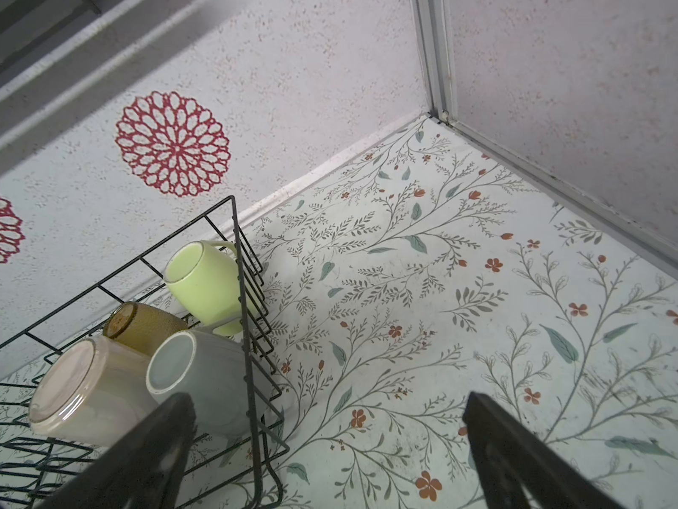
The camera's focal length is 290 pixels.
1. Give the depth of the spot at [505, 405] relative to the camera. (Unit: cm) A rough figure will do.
25 cm
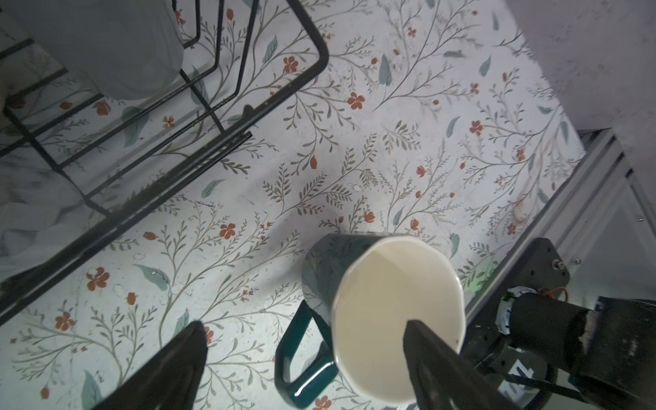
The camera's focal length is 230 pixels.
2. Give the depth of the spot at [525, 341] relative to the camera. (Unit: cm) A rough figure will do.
25 cm
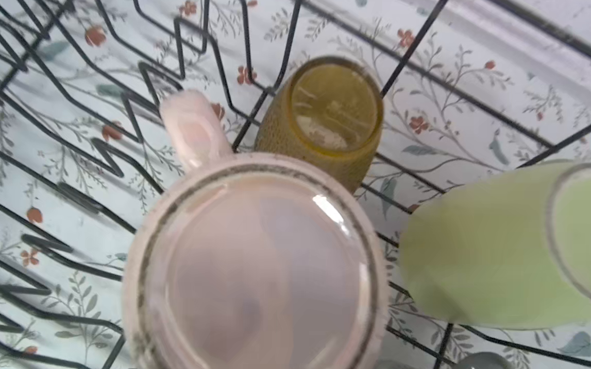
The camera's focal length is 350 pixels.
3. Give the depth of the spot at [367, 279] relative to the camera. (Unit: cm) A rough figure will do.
11 cm
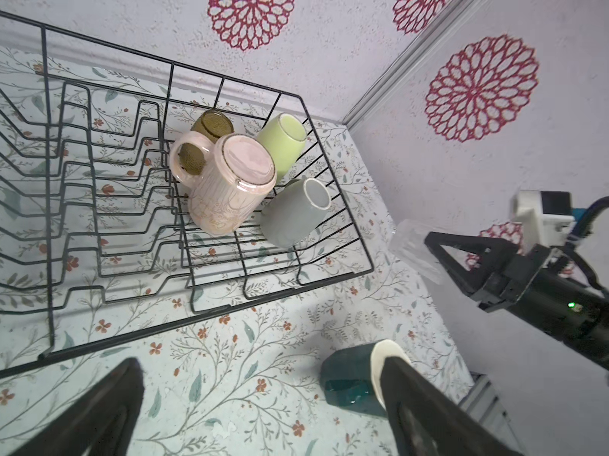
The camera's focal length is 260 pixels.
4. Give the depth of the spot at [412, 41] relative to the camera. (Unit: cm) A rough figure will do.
70 cm
